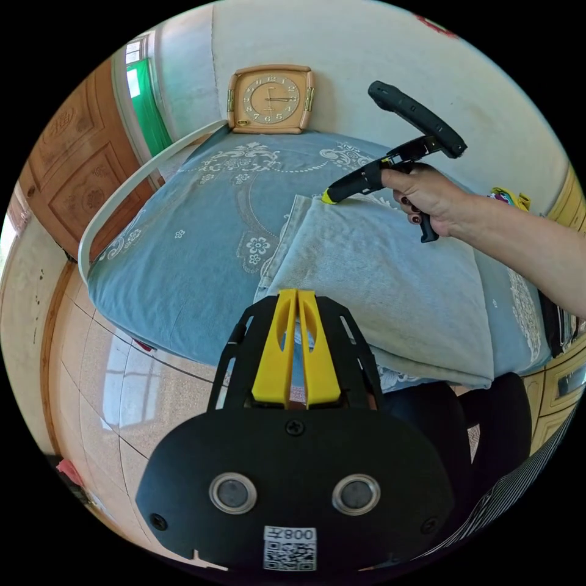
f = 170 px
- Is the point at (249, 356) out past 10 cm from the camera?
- no
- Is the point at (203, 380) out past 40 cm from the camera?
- yes
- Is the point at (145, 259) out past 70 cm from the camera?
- no
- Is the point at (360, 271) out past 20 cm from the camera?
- yes
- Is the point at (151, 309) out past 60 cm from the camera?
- no
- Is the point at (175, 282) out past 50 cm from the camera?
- no
